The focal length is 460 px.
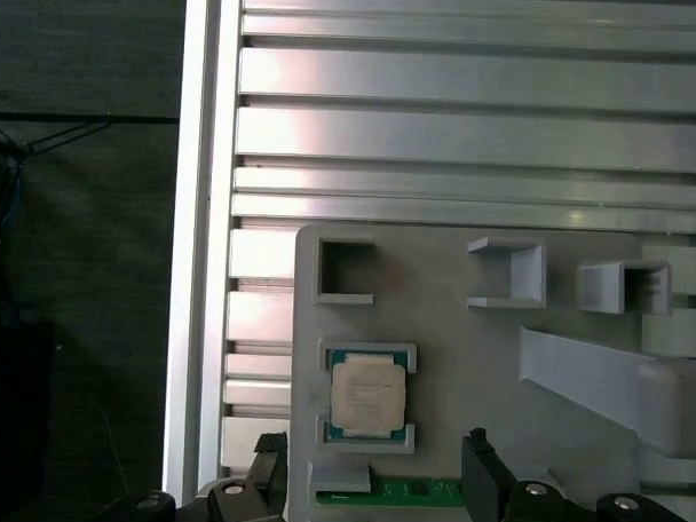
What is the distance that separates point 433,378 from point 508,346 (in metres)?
0.051

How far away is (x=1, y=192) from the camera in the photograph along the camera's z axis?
1099 millimetres

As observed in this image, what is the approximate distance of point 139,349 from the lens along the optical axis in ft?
3.721

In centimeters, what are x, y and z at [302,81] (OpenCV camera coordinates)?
(-2.9, -11.7, 29.7)

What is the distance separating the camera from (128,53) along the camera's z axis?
47.22 inches

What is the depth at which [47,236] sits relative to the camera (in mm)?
1161

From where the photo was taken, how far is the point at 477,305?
0.257m

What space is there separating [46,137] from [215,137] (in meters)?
1.025

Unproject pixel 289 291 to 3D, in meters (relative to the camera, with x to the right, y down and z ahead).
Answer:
(-0.038, 0.019, 0.291)

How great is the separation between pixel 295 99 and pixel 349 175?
62 millimetres

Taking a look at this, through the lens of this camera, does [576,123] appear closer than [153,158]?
Yes

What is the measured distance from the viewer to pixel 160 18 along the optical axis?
1.204 m

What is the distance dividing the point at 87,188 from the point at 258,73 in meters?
1.072

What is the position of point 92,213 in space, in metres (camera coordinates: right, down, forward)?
(-0.661, -0.123, 1.166)

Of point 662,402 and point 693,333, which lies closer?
point 662,402

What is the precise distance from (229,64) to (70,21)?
4.061ft

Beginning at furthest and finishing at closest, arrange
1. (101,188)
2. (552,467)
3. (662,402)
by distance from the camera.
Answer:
(101,188) > (552,467) > (662,402)

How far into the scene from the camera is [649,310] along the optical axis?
0.254 metres

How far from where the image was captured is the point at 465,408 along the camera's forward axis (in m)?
0.279

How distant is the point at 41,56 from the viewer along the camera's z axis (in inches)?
47.29

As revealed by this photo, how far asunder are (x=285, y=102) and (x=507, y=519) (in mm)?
269

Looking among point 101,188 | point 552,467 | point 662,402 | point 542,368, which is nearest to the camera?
point 662,402
